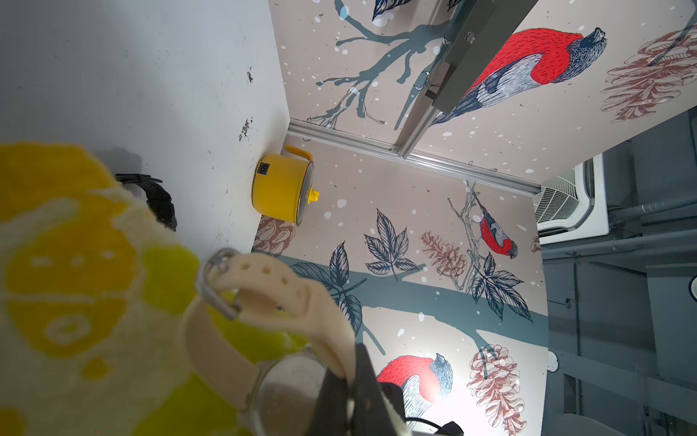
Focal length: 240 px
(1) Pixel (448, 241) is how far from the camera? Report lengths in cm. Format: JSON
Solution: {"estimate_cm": 83.0}
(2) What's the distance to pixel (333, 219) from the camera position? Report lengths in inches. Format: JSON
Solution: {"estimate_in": 32.3}
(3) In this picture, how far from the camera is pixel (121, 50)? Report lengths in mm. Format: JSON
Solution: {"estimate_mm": 214}
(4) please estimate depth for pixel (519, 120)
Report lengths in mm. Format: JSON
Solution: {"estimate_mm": 681}
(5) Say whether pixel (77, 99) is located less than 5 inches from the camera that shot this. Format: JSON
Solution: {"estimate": false}
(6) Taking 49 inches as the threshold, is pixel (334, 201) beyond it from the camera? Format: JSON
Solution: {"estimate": false}
